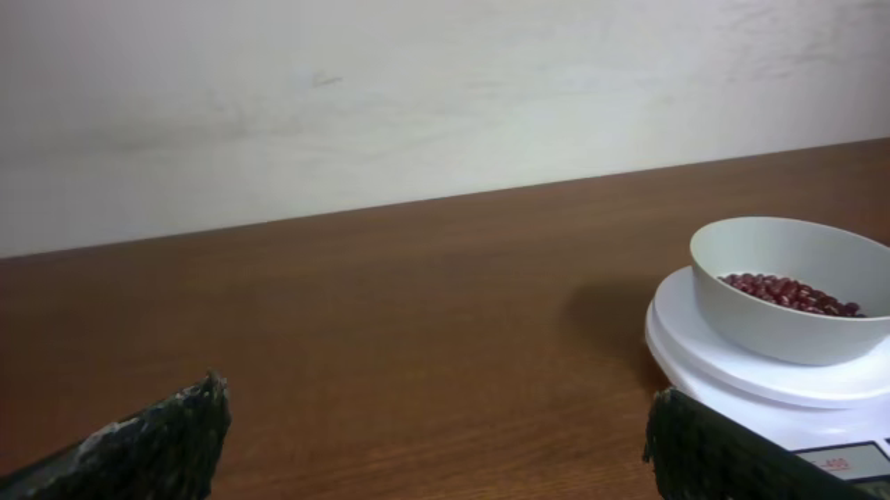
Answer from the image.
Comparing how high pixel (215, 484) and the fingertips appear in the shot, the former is lower.
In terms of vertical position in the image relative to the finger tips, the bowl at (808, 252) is further up.
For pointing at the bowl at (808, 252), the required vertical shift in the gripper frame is down.
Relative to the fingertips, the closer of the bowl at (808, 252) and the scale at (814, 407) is the scale.
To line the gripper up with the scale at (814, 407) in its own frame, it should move 211 mm right and 121 mm down.
